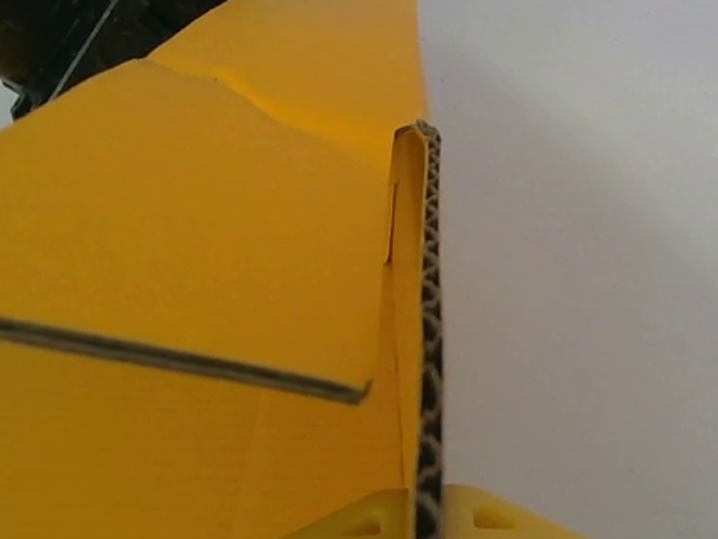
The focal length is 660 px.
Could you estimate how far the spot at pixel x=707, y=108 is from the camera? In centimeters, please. 28.3 cm
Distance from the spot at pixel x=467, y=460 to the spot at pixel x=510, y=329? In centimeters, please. 5.1 cm
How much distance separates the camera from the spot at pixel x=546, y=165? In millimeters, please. 273 mm
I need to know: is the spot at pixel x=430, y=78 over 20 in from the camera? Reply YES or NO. NO
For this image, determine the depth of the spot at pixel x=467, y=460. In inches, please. 8.4 in
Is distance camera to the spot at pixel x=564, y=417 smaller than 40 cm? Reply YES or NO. YES
